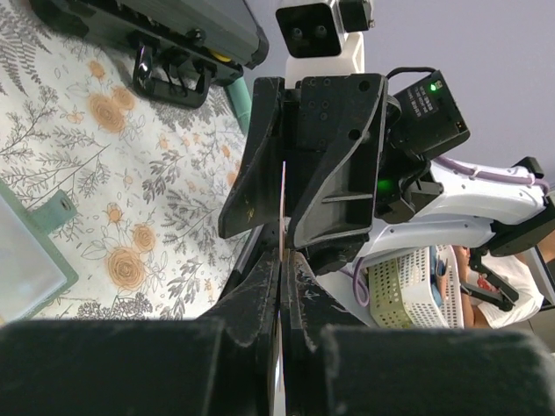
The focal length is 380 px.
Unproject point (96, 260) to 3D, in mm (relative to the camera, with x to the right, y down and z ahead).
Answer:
(-156, 45, 328)

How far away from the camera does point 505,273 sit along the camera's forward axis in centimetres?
141.6

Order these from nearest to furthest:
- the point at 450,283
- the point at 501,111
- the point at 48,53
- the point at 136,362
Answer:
the point at 136,362 < the point at 48,53 < the point at 501,111 < the point at 450,283

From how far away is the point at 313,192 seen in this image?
8.12 inches

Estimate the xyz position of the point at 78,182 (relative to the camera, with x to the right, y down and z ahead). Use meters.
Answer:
(-0.180, -0.023, 0.345)

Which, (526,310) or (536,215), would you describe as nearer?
(536,215)

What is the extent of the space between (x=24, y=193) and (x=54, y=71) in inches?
5.57

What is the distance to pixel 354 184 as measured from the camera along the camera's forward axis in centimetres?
24.6

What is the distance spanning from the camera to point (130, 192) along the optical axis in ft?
1.29

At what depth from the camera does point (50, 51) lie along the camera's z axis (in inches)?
14.77

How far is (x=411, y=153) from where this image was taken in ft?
1.04

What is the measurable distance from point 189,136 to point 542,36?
1.953 feet

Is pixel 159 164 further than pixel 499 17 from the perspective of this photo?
No

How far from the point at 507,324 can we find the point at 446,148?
1.43m

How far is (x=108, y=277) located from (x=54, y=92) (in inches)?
7.23

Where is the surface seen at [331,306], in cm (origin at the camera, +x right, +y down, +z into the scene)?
(1.3, 2.3, 8.8)

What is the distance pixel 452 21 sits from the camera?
2.067ft

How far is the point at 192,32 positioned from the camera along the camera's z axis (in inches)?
18.62

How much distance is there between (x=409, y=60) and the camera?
0.67 metres

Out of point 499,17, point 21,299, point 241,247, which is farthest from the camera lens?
point 499,17

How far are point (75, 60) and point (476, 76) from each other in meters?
0.63

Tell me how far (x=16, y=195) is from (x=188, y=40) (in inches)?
11.91

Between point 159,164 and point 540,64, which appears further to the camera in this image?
point 540,64
